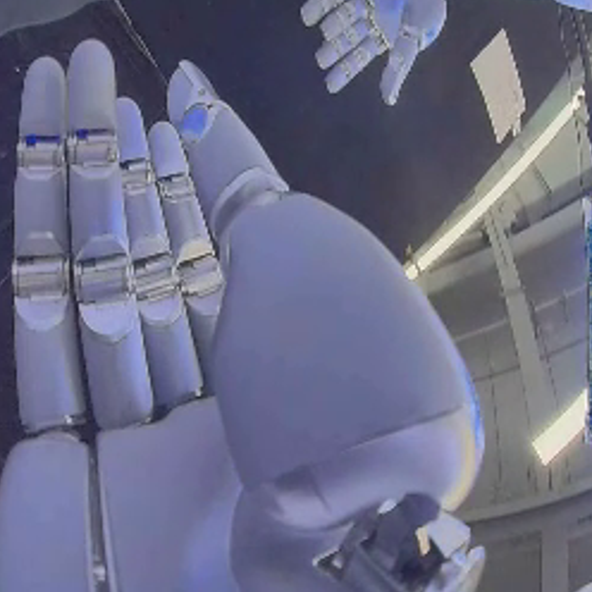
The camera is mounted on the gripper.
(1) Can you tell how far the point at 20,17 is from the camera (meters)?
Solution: About 0.16m.
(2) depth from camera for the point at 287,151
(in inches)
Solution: It's roughly 38in from the lens.
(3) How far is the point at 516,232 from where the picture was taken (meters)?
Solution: Maybe 2.90m.
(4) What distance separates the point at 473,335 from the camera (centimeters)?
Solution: Approximately 287cm.
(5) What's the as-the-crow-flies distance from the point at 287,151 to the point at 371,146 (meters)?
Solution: Roughly 0.29m in a straight line.
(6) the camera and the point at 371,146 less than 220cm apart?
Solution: yes
